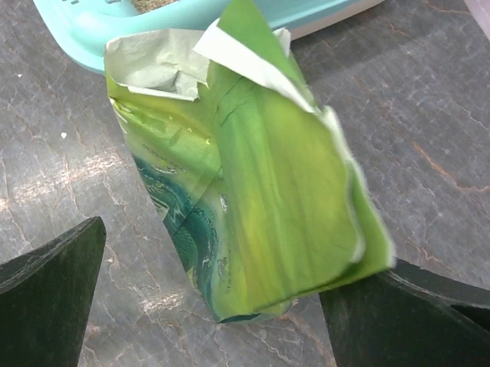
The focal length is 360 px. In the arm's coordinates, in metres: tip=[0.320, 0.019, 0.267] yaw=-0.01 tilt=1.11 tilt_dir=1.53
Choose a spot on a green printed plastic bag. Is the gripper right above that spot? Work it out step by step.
Green printed plastic bag: pixel (249, 168)
Where the gripper would land: (196, 248)
Offset right in the image ≈ 0.016 m
Offset up in the image ≈ 0.019 m
Image right, in the arm's axes = (cos(yaw), sin(yaw)) = (cos(-0.01), sin(-0.01)) = (1.000, -0.010)
Image up, in the arm's axes = (-sin(yaw), cos(yaw)) = (0.010, 1.000)
Move = offset right · image right + offset up · image up = 0.016 · (1.000, -0.010) + 0.019 · (0.010, 1.000) = (0.016, 0.019) m
New position = tip + move = (0.320, 0.019) + (0.016, 0.019) = (0.336, 0.038) m
Length of the move = √(0.016² + 0.019²) = 0.025 m
Lined up (within 0.02 m)? 0.025 ≥ 0.02, so no
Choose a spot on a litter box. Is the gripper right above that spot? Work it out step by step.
Litter box: pixel (89, 12)
Where the gripper would land: (196, 248)
Offset right in the image ≈ -0.097 m
Offset up in the image ≈ 0.210 m
Image right, in the arm's axes = (cos(yaw), sin(yaw)) = (cos(-0.01), sin(-0.01)) = (1.000, -0.010)
Image up, in the arm's axes = (-sin(yaw), cos(yaw)) = (0.010, 1.000)
Move = offset right · image right + offset up · image up = -0.097 · (1.000, -0.010) + 0.210 · (0.010, 1.000) = (-0.095, 0.211) m
New position = tip + move = (0.320, 0.019) + (-0.095, 0.211) = (0.225, 0.230) m
Length of the move = √((-0.095)² + 0.211²) = 0.231 m
Lined up (within 0.02 m)? 0.231 ≥ 0.02, so no
